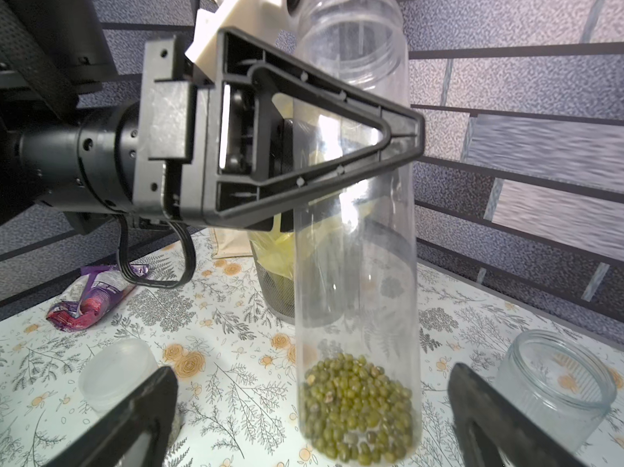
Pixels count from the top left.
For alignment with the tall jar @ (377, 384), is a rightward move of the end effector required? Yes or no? yes
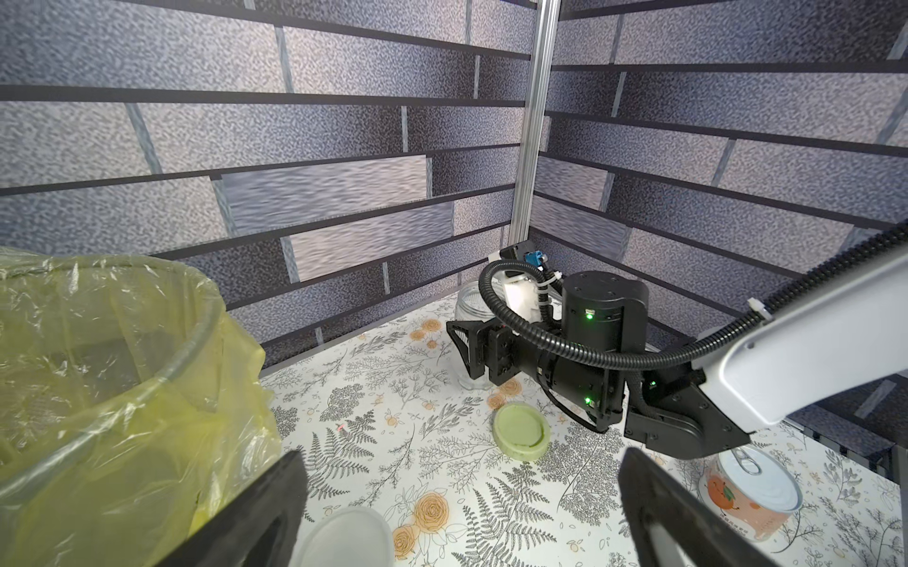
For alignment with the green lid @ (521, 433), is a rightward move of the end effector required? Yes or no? yes
